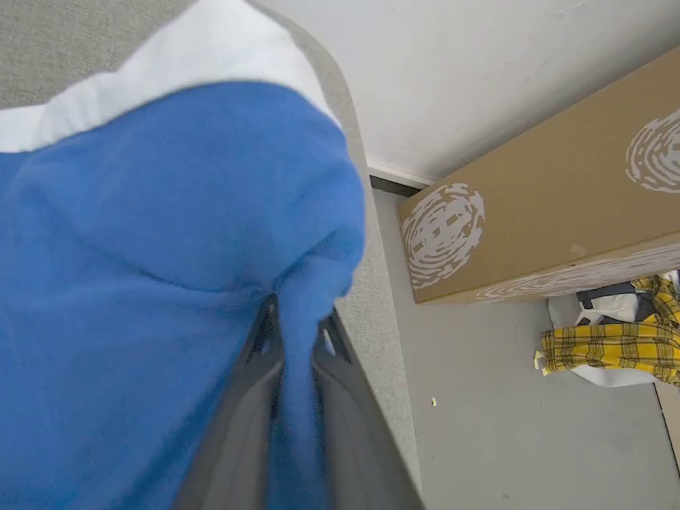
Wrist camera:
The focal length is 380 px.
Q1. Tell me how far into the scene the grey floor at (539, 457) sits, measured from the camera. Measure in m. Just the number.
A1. 0.863

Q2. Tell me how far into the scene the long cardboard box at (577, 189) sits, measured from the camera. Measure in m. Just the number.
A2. 0.603

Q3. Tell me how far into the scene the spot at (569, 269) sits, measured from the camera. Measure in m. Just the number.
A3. 0.628

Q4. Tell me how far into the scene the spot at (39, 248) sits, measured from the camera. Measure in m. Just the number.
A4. 0.102

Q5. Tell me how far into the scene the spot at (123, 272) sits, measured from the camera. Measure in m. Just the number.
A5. 0.104

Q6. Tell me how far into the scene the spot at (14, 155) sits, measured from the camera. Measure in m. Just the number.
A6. 0.115

